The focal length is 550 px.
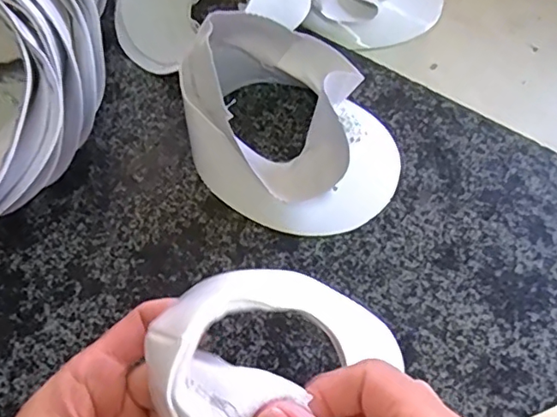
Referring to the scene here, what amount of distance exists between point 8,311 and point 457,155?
12.76 inches

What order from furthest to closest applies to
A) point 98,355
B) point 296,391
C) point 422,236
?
point 422,236 > point 98,355 > point 296,391

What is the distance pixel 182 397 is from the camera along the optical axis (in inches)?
7.64

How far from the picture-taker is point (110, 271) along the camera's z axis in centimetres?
36.6

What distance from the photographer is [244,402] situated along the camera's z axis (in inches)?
8.10

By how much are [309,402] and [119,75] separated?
32.6 centimetres

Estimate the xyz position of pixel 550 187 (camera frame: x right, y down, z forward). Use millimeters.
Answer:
(186, -15, 382)

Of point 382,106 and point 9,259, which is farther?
point 382,106

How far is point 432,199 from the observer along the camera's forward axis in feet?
1.250

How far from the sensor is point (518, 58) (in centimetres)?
46.4

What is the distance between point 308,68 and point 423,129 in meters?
0.097

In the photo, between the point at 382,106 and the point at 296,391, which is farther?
the point at 382,106

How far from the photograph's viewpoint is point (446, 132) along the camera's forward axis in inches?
16.07

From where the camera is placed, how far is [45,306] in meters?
0.355

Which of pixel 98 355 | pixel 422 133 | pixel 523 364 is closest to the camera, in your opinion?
pixel 98 355

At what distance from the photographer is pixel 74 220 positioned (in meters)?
0.385

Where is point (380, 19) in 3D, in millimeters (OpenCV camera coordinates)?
(87, -161, 477)

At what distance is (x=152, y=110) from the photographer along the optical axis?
0.428 meters

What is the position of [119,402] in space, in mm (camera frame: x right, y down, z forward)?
(-73, 89, 248)

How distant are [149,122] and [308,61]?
13.0cm

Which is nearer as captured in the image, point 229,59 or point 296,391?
point 296,391

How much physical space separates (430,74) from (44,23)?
296mm

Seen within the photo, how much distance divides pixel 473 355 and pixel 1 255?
314 mm
